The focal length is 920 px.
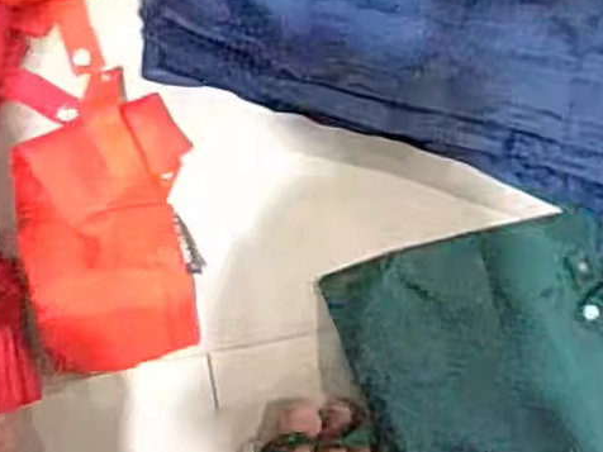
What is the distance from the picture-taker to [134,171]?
564 mm

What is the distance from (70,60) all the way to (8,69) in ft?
0.129

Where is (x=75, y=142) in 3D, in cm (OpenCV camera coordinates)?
(-13.7, -5.1, 55.0)

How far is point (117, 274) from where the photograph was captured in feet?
1.844

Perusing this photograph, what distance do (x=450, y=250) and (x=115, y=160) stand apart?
23.1 centimetres

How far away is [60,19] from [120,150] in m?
0.097

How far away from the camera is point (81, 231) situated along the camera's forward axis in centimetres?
55.4

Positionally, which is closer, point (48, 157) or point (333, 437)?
point (48, 157)

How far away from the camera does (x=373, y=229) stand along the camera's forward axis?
614mm

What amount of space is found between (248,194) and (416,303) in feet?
0.439

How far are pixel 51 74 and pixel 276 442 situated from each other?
0.280 metres

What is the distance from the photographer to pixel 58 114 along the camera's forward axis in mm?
575

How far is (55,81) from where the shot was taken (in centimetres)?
57.9

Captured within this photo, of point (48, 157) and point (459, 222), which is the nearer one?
point (48, 157)

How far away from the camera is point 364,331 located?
614mm

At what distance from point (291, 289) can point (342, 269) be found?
3.6 centimetres

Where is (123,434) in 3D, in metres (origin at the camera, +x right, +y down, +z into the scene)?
(-0.117, 0.137, 0.595)

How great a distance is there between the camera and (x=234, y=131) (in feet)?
1.977

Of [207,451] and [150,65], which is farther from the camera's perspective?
[207,451]

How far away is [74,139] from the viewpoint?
1.804 ft

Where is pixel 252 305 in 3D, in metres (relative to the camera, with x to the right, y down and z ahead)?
(-0.032, 0.053, 0.607)
